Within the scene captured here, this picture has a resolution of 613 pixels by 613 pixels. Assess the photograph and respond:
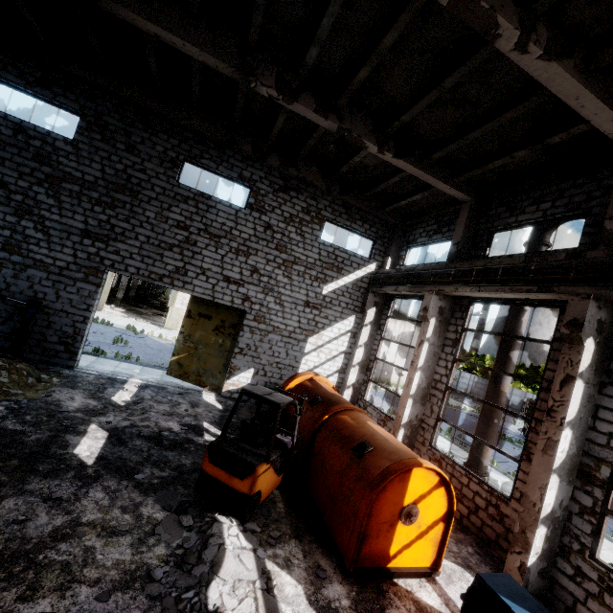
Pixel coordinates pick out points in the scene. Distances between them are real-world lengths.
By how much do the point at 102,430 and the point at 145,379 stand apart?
4927 mm

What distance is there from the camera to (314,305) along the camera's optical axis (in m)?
14.3

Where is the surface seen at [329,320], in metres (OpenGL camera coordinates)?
(1.07, -0.66, -14.62)

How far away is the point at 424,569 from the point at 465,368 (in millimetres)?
55245

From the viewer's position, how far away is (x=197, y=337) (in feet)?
45.6

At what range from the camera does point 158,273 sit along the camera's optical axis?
1213cm

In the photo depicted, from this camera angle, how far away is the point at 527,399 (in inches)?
1056

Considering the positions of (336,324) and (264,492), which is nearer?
(264,492)

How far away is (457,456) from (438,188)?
540 inches

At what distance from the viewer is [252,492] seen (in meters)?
6.07

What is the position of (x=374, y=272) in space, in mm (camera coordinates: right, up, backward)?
(3300, 1661, -14977)

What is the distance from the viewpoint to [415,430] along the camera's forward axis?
10820 mm

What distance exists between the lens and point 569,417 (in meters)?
6.38

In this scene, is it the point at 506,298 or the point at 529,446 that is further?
the point at 506,298

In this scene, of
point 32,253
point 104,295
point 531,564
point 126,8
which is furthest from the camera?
point 104,295

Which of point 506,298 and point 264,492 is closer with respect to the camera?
point 264,492

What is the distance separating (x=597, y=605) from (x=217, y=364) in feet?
41.4

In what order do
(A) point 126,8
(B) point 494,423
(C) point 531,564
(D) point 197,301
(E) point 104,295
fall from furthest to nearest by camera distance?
(E) point 104,295 → (D) point 197,301 → (B) point 494,423 → (A) point 126,8 → (C) point 531,564

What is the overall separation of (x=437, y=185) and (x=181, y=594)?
12.4 m

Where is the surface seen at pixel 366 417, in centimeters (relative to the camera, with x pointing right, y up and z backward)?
(165, -304, -843)

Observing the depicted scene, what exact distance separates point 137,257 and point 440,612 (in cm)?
1321

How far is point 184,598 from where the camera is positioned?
4336 mm

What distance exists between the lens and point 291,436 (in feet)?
27.5
